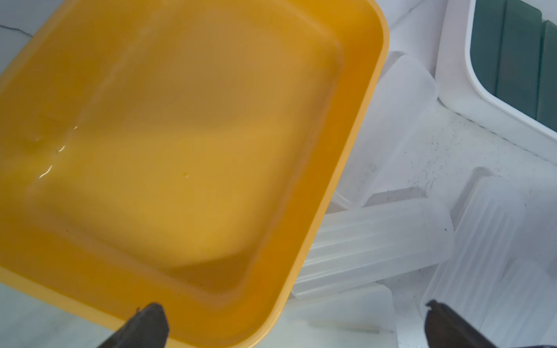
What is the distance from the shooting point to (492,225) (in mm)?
340

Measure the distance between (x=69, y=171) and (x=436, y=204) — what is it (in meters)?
0.407

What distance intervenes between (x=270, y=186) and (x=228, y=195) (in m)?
0.045

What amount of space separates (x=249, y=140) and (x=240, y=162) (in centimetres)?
2.6

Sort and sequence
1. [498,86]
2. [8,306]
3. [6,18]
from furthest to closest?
[498,86] > [6,18] > [8,306]

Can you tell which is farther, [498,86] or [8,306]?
[498,86]

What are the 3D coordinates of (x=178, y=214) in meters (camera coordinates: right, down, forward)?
(-0.098, 0.037, 0.271)

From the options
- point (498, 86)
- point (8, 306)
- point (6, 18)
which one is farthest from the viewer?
point (498, 86)

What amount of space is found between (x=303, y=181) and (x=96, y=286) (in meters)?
0.194

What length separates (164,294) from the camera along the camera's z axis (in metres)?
0.244

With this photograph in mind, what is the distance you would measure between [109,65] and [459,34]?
399 mm

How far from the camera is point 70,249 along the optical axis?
0.776ft

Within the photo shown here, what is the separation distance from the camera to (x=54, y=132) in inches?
9.80

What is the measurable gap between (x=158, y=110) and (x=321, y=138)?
176mm

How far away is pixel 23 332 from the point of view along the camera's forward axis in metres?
0.238

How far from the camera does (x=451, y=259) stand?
1.053 ft

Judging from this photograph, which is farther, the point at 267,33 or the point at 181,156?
the point at 267,33

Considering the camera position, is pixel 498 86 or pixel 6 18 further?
pixel 498 86

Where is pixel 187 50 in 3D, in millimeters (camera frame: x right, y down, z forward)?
(-99, -128, 298)

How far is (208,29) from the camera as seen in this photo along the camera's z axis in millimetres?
306

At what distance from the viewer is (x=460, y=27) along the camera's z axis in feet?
1.023

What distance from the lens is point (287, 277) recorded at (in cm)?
21.3

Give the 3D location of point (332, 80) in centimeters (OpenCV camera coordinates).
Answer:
(6.9, -11.2, 32.8)
